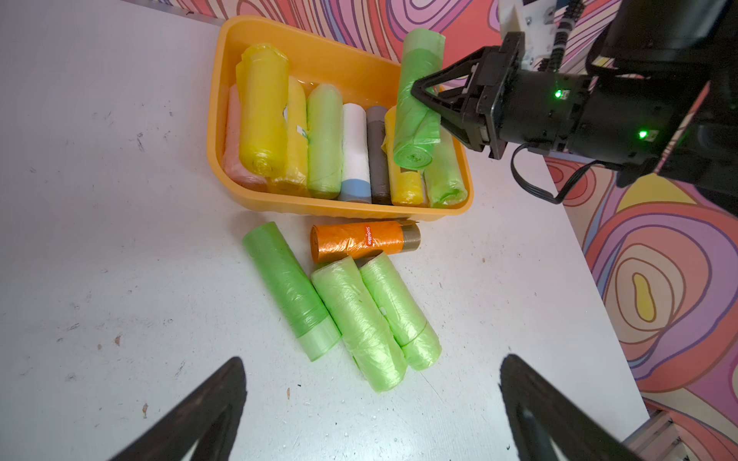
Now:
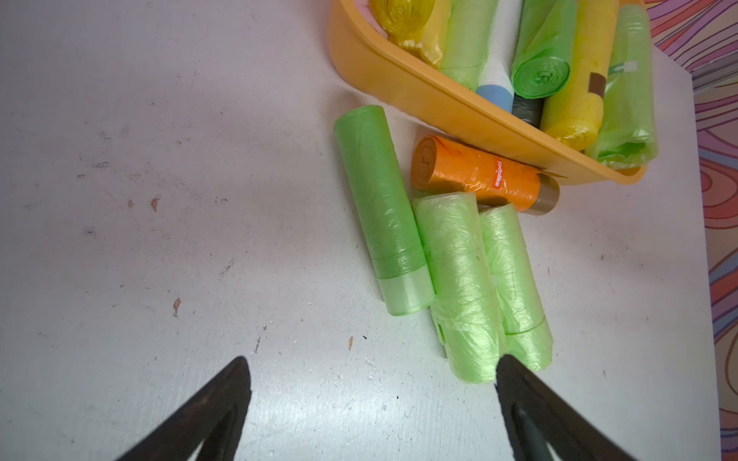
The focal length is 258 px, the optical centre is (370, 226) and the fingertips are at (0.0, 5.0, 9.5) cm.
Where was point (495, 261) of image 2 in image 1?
[380, 296]
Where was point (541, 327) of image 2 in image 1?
[424, 332]
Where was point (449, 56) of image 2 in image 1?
[313, 173]
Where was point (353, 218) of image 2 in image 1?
[273, 299]
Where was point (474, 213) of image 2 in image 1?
[352, 271]
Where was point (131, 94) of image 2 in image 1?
[89, 270]
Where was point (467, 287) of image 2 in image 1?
[358, 323]
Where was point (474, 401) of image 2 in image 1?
[402, 406]
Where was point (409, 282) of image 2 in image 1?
[316, 334]
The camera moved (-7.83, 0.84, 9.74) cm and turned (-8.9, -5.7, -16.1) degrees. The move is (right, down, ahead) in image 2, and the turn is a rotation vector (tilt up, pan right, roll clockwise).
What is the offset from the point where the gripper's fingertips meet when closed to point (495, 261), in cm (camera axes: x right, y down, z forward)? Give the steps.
In image 1: (380, 296)
Lens distortion: small
With the camera's turn undone = (380, 296) rotated by (8.9, 5.7, 16.1) degrees = (391, 259)
Shift in x = 391 - 495 = -104 px
Pixels from centre = 391 - 370 = 21 px
Depth = (focal length * move right - pixels from centre * move ahead) / shift = (258 * (-7.83) - 21 * 9.74) / (-104) = (-2020.14 - 204.54) / (-104) = -2224.68 / (-104) = 21.4 cm
Right of the camera ≈ 10.4 cm
Down from the camera ≈ 2.7 cm
Offset = (right, down, depth) - fingertips = (10.4, 2.7, 21.4) - (0.0, 5.0, 9.5) = (10.4, -2.3, 11.9) cm
Would closing now pinch that exact spot? no
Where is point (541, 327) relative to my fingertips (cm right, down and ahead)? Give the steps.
In image 1: (424, 332)
Lens distortion: small
With the camera's turn undone = (424, 332) rotated by (8.9, 5.7, 16.1) degrees = (422, 303)
Shift in x = 422 - 541 = -119 px
Pixels from centre = 422 - 370 = 52 px
Depth = (focal length * move right - pixels from centre * move ahead) / shift = (258 * (-7.83) - 52 * 9.74) / (-119) = (-2020.14 - 506.48) / (-119) = -2526.62 / (-119) = 21.2 cm
Right of the camera ≈ 14.1 cm
Down from the camera ≈ 7.8 cm
Offset = (right, down, depth) - fingertips = (14.1, 7.8, 21.2) - (0.0, 5.0, 9.5) = (14.1, 2.8, 11.7) cm
Would closing now pinch that exact spot? no
